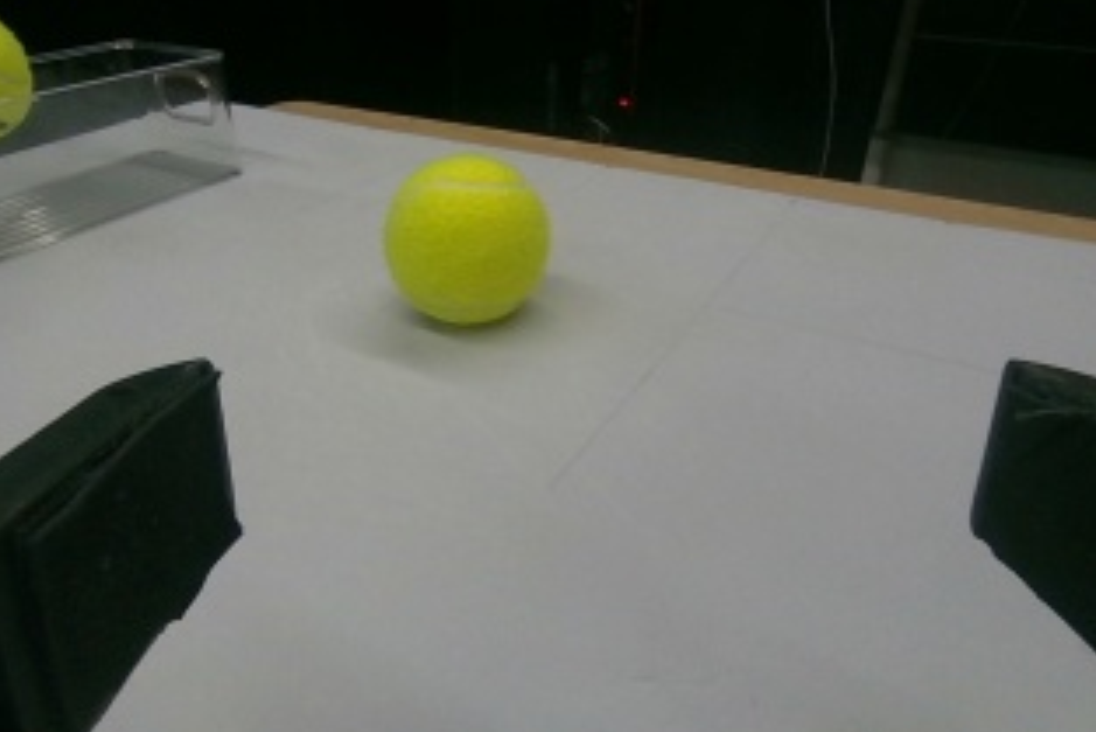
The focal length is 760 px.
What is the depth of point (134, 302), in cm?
33.5
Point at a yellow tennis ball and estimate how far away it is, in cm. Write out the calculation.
Pixel: (470, 218)
Edge pixels: (467, 155), (467, 323)
Size in pixels = 323 − 155 = 168 px
Real size ≈ 6.3 cm
Distance = focal length × real size / size in pixels = 760 × 6.3 / 168 = 28.5 cm
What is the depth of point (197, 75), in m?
0.44
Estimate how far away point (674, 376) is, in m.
0.28
